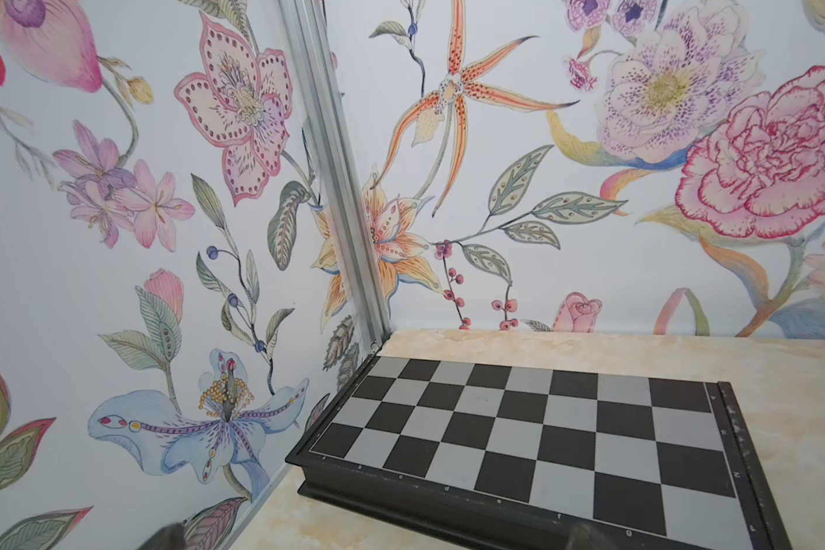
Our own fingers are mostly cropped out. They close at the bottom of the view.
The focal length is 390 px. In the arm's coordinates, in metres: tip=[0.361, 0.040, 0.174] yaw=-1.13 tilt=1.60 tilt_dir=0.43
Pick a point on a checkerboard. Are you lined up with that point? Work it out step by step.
Checkerboard: pixel (594, 446)
Spot straight below the gripper: below the image
Error right in the image ≈ 0.128 m
Error up in the image ≈ 0.149 m
Image right, in the arm's axes = (cos(yaw), sin(yaw)) = (cos(-1.13), sin(-1.13)) = (0.427, -0.904)
Image up, in the arm's axes = (-sin(yaw), cos(yaw)) = (0.904, 0.427)
Move = error right * image right + error up * image up = 0.128 * (0.427, -0.904) + 0.149 * (0.904, 0.427) = (0.189, -0.052) m
New position = tip + move = (0.361, 0.040) + (0.189, -0.052) = (0.550, -0.012) m
Length of the move = sqrt(0.189^2 + (-0.052)^2) = 0.196 m
Lined up (within 0.02 m)? 0.196 >= 0.02, so no
